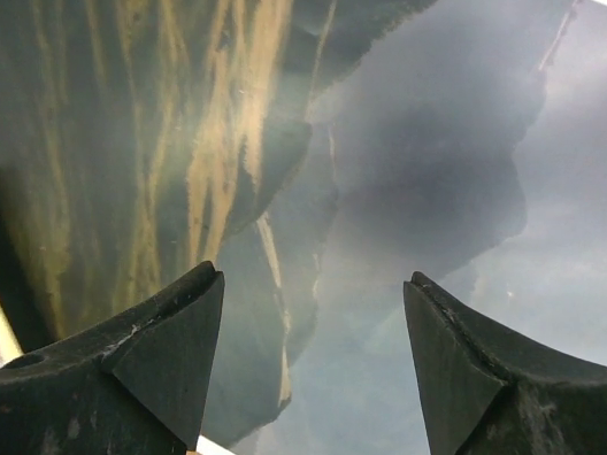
the spot at pixel <43, 307> vs the spot at pixel <515, 160>, which is further away
Answer:
The spot at pixel <43, 307>.
The spot at pixel <4, 10> closer than the spot at pixel <505, 370>? (Y/N)
Answer:
N.
How much distance separates the camera from the spot at pixel <355, 226>?
Answer:
20.3 centimetres.
Tell me how far into the scene the spot at pixel <387, 14> sits, measured from the camera.
Answer:
17.2 centimetres.
